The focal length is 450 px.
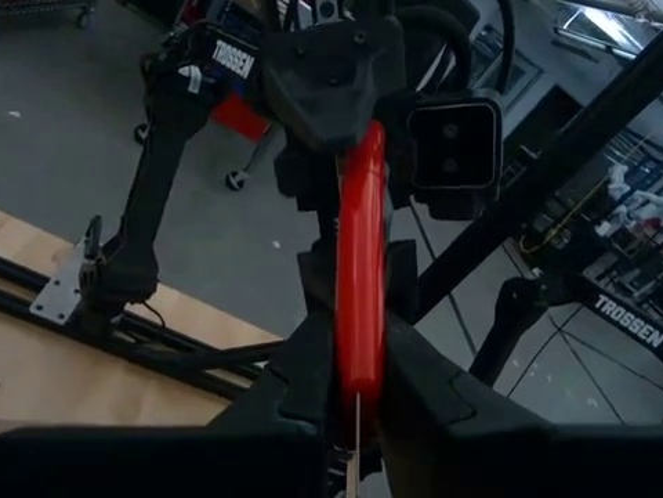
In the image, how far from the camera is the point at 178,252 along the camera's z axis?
6.235 ft

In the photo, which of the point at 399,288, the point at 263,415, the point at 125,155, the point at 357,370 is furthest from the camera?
the point at 125,155

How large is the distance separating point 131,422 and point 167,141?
0.366 metres

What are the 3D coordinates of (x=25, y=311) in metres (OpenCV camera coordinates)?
(-0.407, 0.084, 0.569)

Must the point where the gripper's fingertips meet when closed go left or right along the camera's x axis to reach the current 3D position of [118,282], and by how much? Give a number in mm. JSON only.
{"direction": "left", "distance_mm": 281}

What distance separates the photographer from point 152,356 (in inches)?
24.93

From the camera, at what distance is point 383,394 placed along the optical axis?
0.085 m

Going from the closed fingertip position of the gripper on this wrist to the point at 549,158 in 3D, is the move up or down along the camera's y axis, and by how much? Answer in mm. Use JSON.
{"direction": "up", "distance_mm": 129}

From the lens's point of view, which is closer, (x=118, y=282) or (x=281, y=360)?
(x=281, y=360)

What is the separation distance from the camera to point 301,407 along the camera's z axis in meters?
0.061

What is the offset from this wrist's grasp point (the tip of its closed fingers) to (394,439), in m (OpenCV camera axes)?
(0.007, 0.014, -0.029)

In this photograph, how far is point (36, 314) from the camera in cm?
57.0

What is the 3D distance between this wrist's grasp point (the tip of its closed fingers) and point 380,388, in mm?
27

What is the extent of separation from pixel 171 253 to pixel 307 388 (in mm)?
1922

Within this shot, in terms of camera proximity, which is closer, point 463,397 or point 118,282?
point 463,397

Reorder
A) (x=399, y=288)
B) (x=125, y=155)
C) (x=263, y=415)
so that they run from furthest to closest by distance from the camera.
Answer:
(x=125, y=155) → (x=399, y=288) → (x=263, y=415)

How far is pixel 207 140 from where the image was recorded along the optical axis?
9.315 feet

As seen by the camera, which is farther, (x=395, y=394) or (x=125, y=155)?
(x=125, y=155)

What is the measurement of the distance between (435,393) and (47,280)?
0.694 meters

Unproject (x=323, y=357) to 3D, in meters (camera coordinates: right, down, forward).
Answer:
(-0.001, 0.019, 0.079)

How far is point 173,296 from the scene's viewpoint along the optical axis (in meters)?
0.745

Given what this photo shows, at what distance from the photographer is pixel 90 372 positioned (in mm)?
586

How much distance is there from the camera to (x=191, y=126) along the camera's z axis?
533 mm

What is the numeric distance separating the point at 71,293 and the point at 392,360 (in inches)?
25.94

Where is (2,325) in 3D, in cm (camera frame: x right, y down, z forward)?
(-43.2, 10.1, 55.9)

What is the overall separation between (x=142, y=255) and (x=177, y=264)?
1330 millimetres

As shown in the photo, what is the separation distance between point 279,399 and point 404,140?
0.640ft
